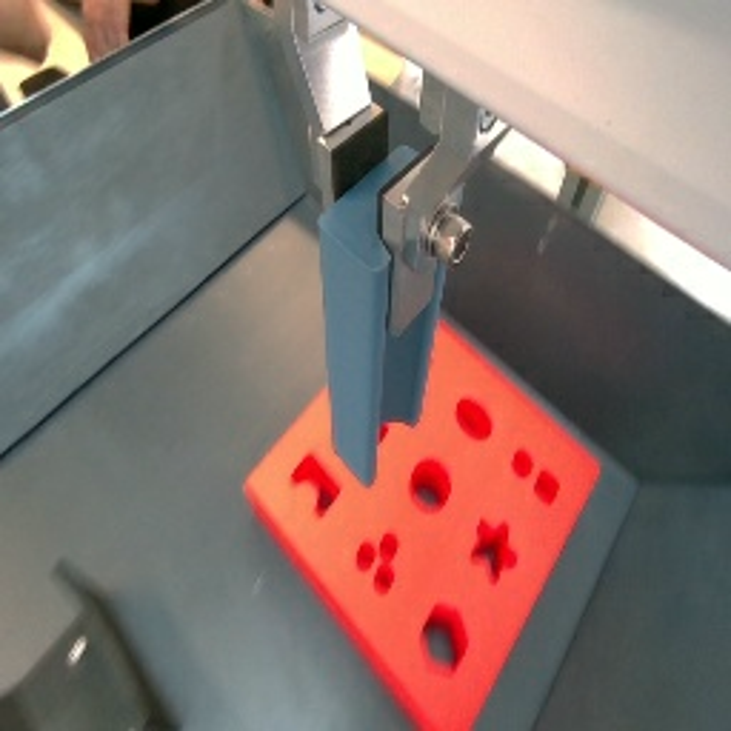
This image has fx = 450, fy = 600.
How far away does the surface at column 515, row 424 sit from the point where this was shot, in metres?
~0.422 metres
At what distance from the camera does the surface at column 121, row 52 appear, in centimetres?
~50.5 centimetres
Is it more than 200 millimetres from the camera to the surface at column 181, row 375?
yes
